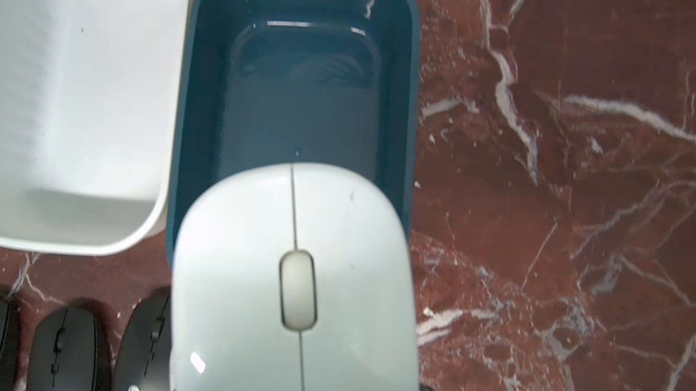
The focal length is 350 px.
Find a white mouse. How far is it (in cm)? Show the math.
Location: (294, 360)
Endpoints: (173, 341), (415, 341)
Size in pixels = 415 - 173 = 242 px
Physical size: about 5.6 cm
Depth = focal length * physical size / size in pixels = 350 * 5.6 / 242 = 8.1 cm
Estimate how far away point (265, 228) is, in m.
0.080
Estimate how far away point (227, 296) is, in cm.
7.8
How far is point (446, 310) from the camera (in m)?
0.294
